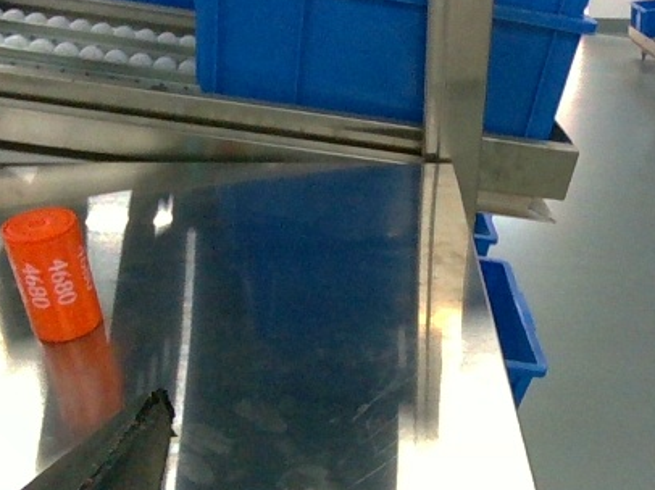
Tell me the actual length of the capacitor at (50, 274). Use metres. 0.094 m
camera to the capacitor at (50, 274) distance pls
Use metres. 0.420 m
